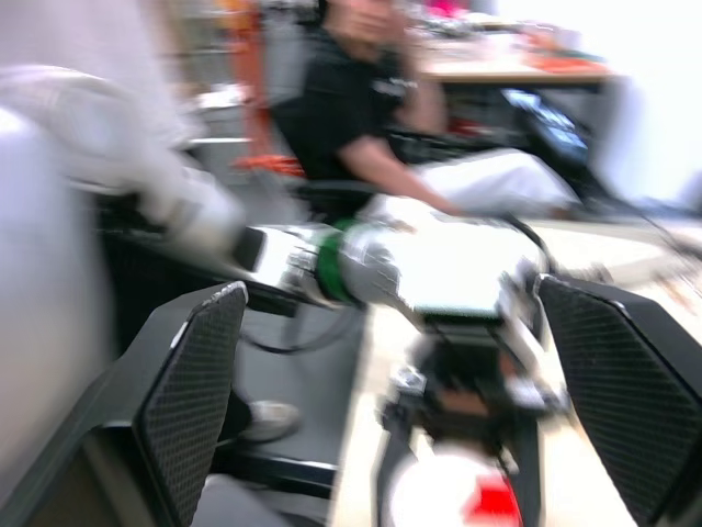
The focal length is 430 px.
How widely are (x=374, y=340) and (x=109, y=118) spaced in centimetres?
31.1

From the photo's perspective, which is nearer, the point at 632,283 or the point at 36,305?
the point at 36,305

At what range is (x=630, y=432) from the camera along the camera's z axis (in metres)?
0.07

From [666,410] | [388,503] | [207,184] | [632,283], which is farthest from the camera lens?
[632,283]

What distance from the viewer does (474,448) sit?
17.6 centimetres

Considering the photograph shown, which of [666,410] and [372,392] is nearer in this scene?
[666,410]

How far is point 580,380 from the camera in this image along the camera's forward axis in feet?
0.28

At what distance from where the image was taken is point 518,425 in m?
0.17

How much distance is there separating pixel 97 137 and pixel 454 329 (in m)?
0.21

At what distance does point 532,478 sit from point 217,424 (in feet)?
0.45

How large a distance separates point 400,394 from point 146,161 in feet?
0.65

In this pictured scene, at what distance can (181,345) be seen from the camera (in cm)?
6.7

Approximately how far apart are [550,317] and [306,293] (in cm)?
26.0

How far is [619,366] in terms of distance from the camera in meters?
0.07

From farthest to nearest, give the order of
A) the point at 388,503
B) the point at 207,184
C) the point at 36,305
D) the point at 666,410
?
the point at 207,184 → the point at 36,305 → the point at 388,503 → the point at 666,410

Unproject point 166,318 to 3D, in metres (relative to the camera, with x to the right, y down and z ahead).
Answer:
(-0.032, 0.010, 0.074)

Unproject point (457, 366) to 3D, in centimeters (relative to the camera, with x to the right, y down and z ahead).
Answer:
(4.5, 4.6, 18.6)

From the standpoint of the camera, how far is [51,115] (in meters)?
0.21

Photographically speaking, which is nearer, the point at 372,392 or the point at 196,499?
the point at 196,499

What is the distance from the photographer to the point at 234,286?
3.92 inches

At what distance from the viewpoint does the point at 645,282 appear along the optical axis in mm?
505

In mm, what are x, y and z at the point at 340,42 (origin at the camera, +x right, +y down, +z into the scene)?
(-31, -539, 1055)
